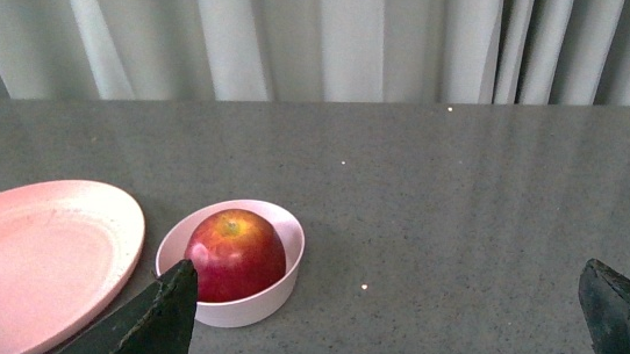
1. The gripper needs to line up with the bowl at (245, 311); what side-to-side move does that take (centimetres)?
left by 8.9
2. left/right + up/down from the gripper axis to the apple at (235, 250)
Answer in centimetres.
left by 9.6 and down by 15.9
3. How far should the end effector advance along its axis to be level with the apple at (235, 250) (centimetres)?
19.7
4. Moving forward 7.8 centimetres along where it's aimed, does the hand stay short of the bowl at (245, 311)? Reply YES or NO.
YES.
